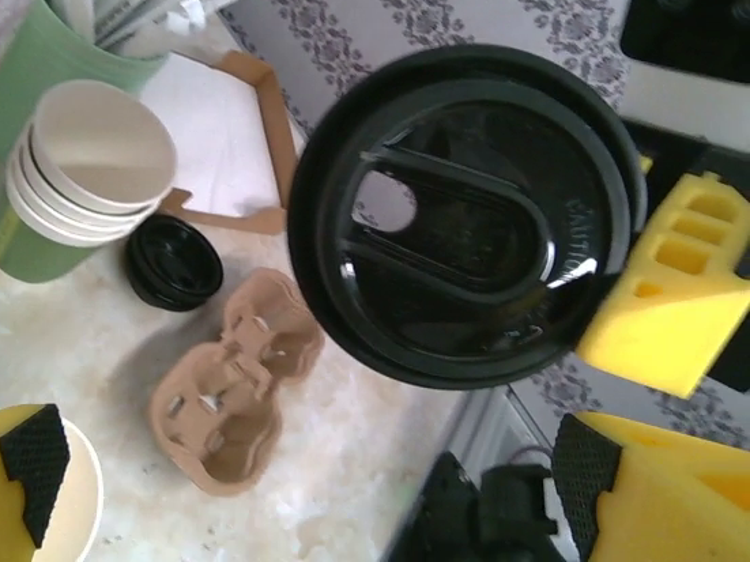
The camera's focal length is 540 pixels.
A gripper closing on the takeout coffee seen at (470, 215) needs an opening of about 7.7cm.
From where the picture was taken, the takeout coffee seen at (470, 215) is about 12.7cm away.
